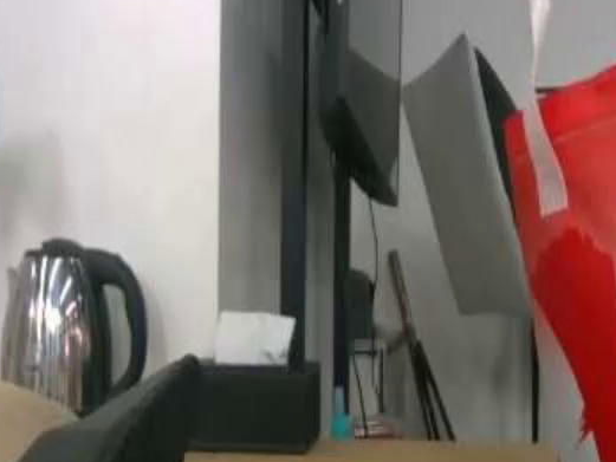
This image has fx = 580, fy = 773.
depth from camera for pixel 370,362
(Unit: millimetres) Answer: ~2169 millimetres
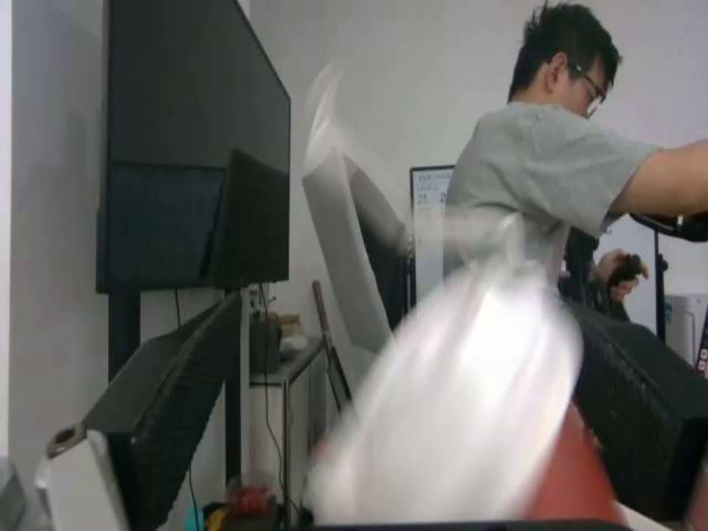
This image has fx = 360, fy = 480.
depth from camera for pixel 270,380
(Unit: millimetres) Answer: ~1677 millimetres
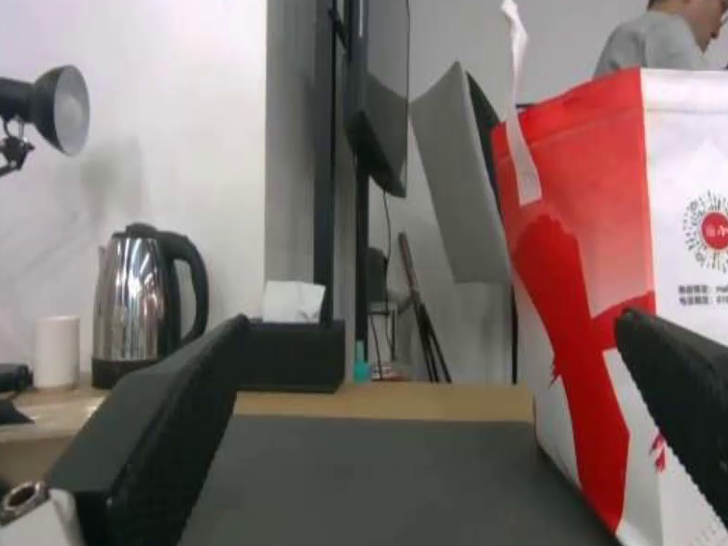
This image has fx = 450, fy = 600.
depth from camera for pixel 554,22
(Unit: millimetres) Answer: ~3117 millimetres
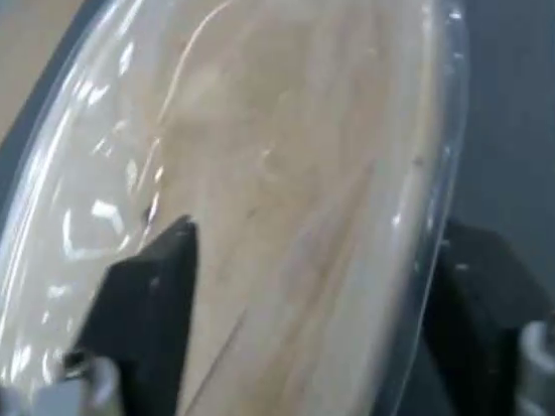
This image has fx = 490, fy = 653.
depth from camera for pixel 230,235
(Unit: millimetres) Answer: ~166 millimetres
